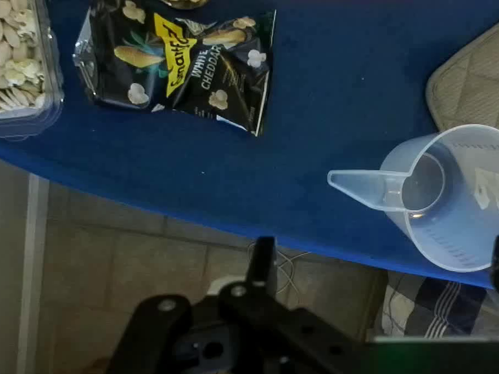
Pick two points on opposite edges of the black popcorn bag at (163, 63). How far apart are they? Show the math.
Real span ~ 18.2 cm
Edges: (73, 55), (269, 74)
Span in pixels = sqrt((269 - 73)**2 + (74 - 55)**2) = 197 px
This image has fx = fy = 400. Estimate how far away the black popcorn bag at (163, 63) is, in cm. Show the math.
Distance from the camera = focal length * real span / span in pixels = 400 * 18.2 / 197 = 37.0 cm
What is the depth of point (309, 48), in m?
0.433
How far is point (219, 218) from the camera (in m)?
0.447
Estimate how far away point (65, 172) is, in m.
0.411
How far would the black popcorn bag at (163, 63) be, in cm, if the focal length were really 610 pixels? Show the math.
Distance from the camera = focal length * real span / span in pixels = 610 * 18.2 / 197 = 56.4 cm
